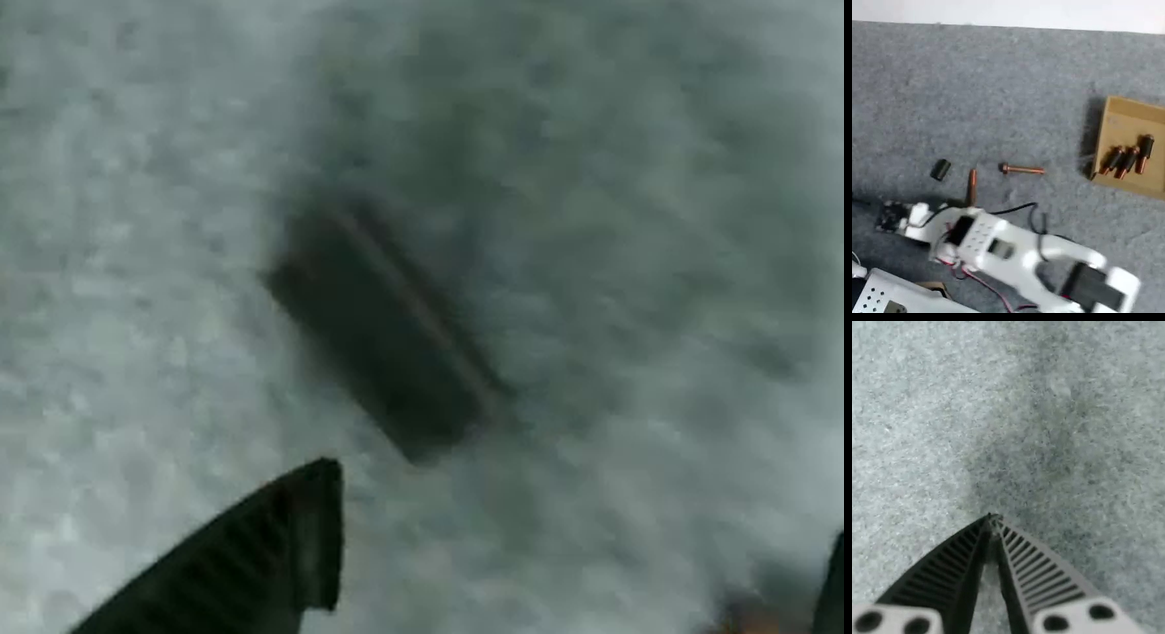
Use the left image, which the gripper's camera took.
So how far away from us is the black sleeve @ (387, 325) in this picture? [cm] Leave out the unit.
13.4
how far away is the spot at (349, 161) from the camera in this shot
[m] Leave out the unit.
0.136
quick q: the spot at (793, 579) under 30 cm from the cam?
Yes
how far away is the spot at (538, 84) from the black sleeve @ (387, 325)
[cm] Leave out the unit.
4.2
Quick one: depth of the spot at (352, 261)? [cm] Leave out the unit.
13.4
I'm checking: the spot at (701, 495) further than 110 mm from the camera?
Yes
